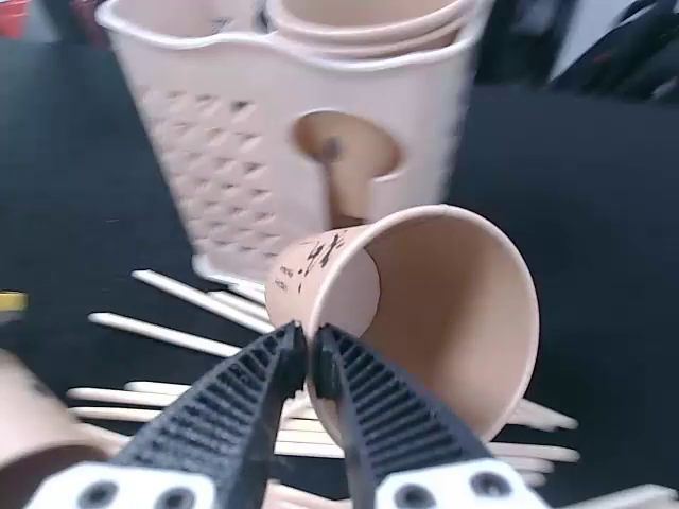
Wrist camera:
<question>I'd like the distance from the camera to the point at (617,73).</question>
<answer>979mm</answer>
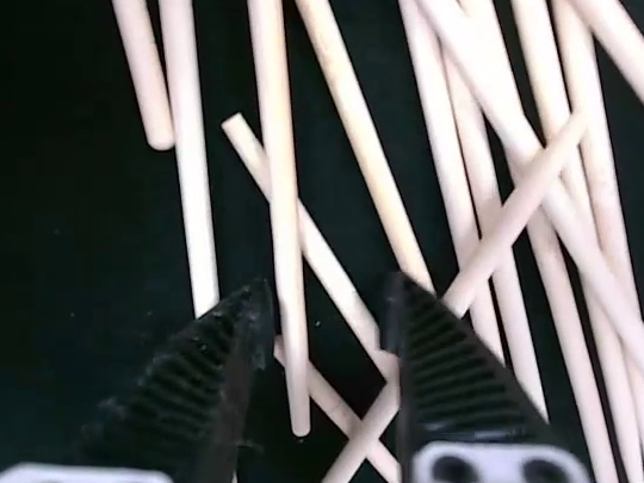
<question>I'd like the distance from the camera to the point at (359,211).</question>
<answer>122mm</answer>
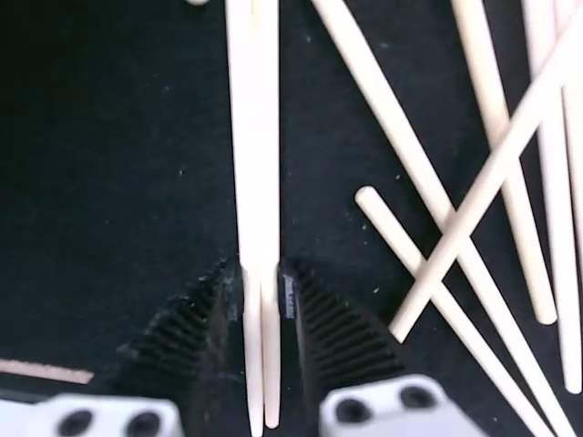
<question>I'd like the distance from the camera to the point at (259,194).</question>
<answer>111mm</answer>
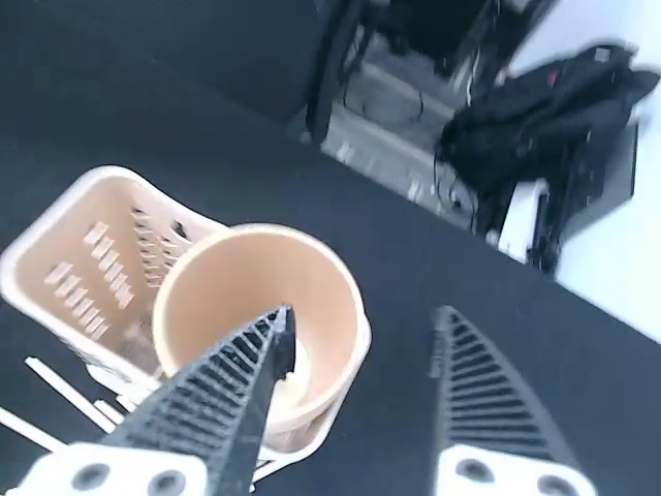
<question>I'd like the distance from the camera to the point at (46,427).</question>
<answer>304mm</answer>
